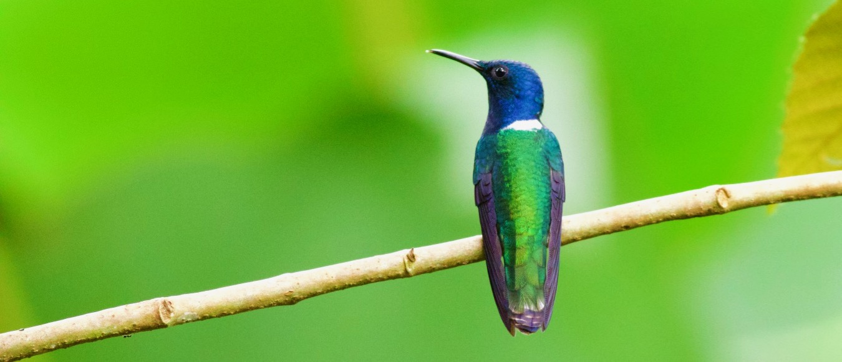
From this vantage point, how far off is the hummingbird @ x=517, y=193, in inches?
Approx. 15.1 in
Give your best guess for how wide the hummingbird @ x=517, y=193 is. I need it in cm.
Approx. 3.1 cm
